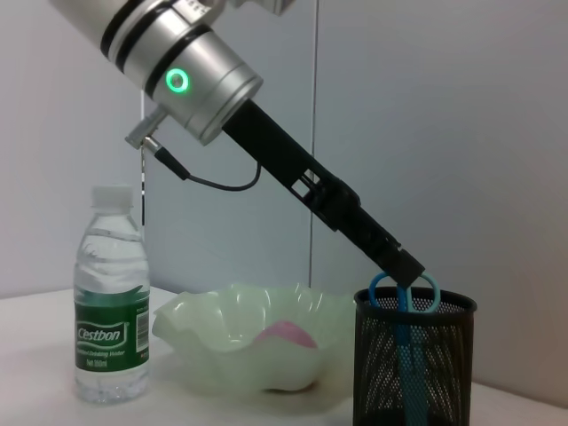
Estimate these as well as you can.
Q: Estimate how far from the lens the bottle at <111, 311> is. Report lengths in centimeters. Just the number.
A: 42.9
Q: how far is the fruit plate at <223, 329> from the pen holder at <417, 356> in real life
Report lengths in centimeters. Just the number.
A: 27.9
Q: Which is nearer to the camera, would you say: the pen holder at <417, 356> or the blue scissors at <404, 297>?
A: pen holder
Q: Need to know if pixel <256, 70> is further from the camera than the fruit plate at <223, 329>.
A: yes
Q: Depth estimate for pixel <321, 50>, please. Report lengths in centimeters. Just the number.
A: 61.2
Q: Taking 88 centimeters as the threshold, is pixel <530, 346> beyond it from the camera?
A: no
